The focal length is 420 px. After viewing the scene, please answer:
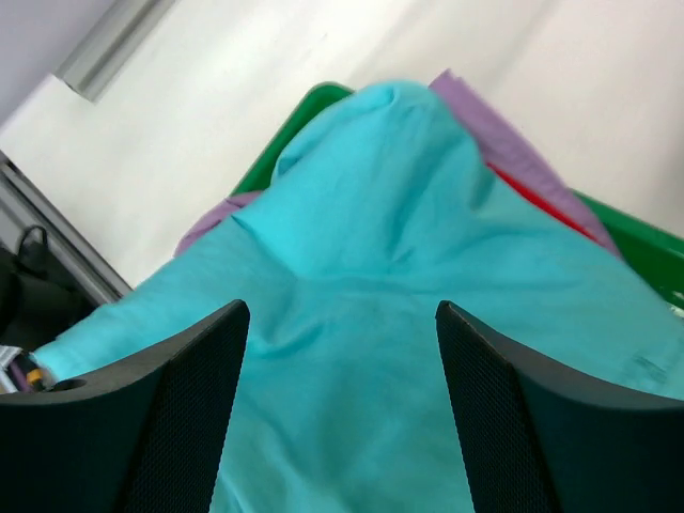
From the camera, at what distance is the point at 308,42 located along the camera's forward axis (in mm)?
446

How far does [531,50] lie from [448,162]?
231 mm

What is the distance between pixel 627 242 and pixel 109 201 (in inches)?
18.64

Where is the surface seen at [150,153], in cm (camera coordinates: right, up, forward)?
(-21.5, 11.6, 45.5)

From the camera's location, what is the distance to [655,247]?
247 mm

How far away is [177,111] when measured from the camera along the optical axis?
0.464 meters

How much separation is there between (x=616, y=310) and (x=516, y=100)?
0.741 feet

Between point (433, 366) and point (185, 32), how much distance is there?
1.643ft

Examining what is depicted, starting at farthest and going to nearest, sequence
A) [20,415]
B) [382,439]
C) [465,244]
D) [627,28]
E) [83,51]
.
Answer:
1. [83,51]
2. [627,28]
3. [465,244]
4. [382,439]
5. [20,415]

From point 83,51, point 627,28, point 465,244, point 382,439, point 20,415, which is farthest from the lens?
point 83,51

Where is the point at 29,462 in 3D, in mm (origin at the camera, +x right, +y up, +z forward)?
(-40, -26, 52)

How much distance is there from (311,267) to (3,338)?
282 millimetres

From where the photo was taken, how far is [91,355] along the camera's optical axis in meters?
0.212

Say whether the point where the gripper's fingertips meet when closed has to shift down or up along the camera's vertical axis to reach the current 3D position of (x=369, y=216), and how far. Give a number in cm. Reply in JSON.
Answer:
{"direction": "up", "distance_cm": 4.1}

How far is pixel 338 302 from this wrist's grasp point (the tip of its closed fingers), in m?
0.086

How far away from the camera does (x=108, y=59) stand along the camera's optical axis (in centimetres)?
50.0

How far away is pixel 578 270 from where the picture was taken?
21.5cm

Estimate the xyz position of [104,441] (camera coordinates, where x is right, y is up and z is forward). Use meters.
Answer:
(-0.037, -0.027, 0.062)

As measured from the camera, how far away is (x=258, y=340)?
22.5cm

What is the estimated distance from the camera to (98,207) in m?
0.448

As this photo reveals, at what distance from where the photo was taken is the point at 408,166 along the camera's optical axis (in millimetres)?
227

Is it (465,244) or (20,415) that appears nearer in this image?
(20,415)

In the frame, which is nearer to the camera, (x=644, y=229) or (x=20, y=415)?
(x=20, y=415)

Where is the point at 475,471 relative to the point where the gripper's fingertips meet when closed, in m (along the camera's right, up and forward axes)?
(0.034, -0.038, -0.042)

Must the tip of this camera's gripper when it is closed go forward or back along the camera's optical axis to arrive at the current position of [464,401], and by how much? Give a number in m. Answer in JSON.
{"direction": "back", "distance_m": 0.033}

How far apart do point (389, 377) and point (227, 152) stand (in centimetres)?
30.8
